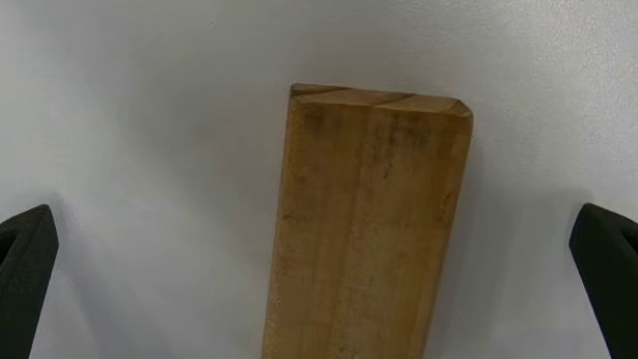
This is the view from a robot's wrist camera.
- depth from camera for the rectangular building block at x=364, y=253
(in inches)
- 4.5 in, roughly.
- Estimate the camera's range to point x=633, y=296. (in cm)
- 10.7 cm, roughly.
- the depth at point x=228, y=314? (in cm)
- The camera is 13.2 cm from point x=228, y=314.
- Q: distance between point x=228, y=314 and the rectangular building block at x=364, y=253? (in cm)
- They're about 3.5 cm apart.
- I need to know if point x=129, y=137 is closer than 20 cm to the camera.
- Yep.
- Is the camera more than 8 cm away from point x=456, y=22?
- Yep.
